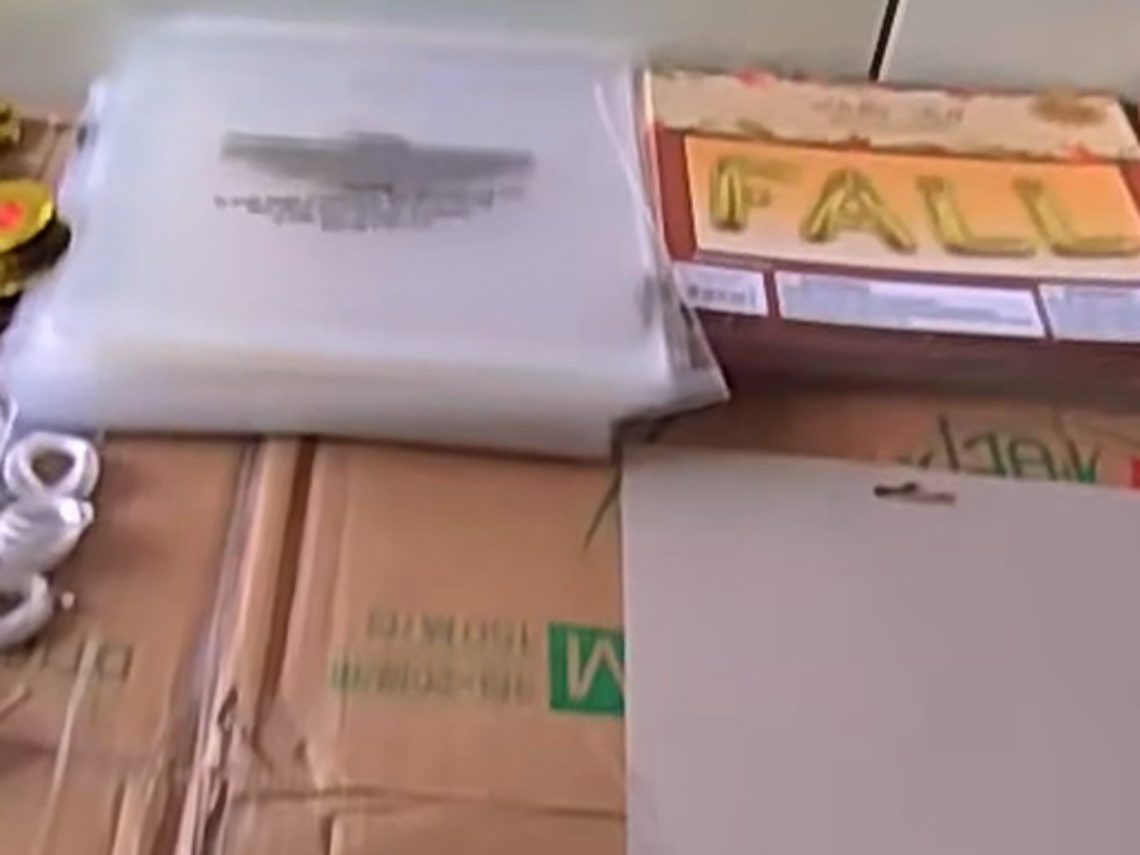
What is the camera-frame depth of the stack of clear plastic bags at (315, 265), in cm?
61.6
